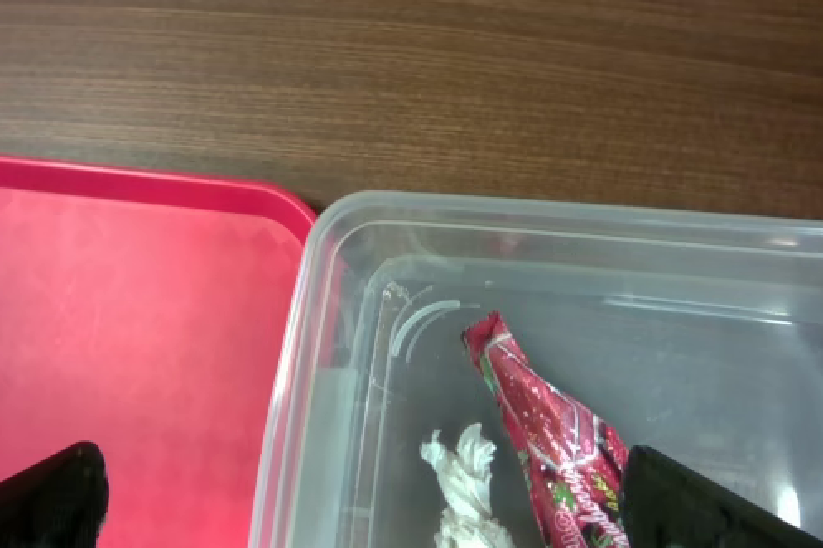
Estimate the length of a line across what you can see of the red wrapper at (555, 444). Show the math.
Actual span ≈ 3.7 cm
Endpoints: (520, 458), (606, 425)
Span in the image = sqrt((606 - 520)^2 + (458 - 425)^2) = 92 px
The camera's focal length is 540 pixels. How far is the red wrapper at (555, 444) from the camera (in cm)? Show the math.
Distance from the camera = focal length * actual span / span in the image = 540 * 3.7 / 92 = 21.7 cm
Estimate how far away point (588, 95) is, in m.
0.257
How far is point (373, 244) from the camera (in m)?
0.170
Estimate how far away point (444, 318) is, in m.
0.244
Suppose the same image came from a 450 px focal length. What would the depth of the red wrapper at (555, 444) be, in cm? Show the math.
Distance from the camera = focal length * actual span / span in the image = 450 * 3.7 / 92 = 18.1 cm
